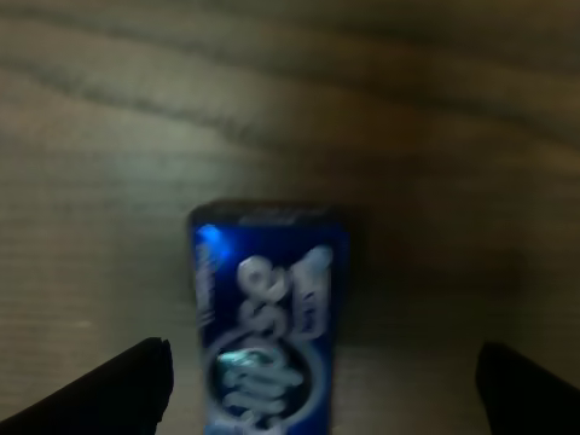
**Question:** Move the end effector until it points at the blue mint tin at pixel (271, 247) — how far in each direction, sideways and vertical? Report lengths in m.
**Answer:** 0.014 left and 0.024 up

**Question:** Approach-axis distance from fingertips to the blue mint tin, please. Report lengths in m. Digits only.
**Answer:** 0.006

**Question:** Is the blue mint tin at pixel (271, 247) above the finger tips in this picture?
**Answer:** yes

